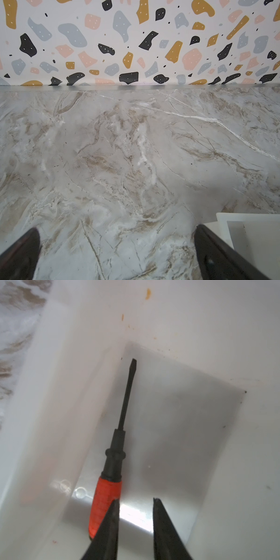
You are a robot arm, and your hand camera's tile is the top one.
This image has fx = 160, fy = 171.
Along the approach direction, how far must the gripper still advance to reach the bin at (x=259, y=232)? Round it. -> Approx. 11 cm.
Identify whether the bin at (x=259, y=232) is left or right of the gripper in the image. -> Right, no doubt.
